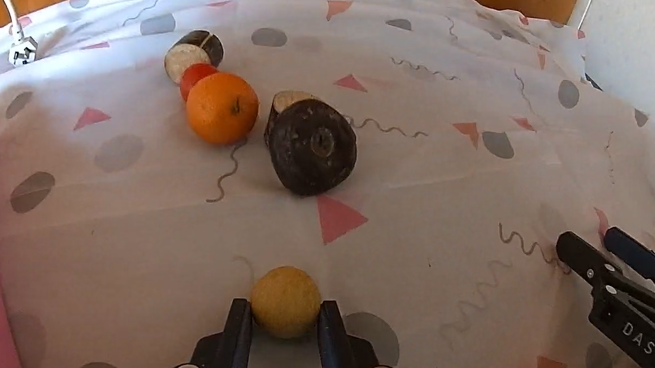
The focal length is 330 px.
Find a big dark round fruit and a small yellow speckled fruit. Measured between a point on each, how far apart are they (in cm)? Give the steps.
Big dark round fruit: pixel (313, 144), depth ≈ 14.6 cm
Small yellow speckled fruit: pixel (286, 299), depth ≈ 10.8 cm
Offset across the image ≈ 6.1 cm
Depth offset = 14.6 − 10.8 = 3.8 cm
Straight-line distance = √(offset across the image² + depth offset²) = √(6.1² + 3.8²) = 7.2 cm
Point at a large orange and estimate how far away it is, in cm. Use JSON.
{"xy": [223, 103], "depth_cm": 15.7}
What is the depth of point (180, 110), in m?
0.193
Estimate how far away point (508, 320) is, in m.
0.128
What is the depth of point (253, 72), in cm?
22.3
